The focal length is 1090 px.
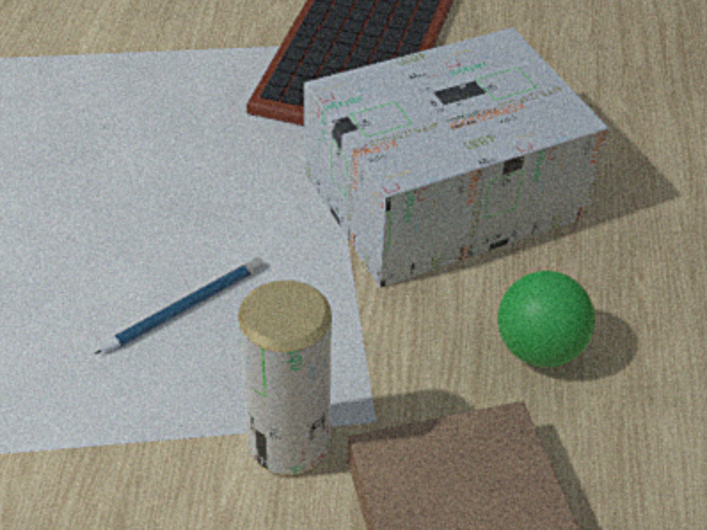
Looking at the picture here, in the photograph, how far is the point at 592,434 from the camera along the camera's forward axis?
0.72 m

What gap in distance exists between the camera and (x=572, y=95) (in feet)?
2.70

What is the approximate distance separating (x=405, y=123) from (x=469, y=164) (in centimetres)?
6.1

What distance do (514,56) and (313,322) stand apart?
0.35 m

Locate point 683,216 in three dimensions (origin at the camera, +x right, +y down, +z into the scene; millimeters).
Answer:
(264, -39, 870)

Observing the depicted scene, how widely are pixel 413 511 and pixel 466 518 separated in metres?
0.03

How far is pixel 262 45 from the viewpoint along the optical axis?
1010mm

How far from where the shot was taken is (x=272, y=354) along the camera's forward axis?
603 millimetres

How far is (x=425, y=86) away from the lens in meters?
0.82

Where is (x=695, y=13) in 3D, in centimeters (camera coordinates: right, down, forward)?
(33.4, -24.5, 106.6)

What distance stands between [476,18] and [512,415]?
0.49m

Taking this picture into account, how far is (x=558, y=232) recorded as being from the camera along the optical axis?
2.802 feet

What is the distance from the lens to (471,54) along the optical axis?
2.799ft

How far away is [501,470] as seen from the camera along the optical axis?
2.180 ft

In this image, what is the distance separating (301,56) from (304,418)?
0.42 meters

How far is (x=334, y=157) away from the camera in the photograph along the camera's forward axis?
812 mm

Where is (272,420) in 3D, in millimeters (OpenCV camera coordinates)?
(-48, 93, 649)
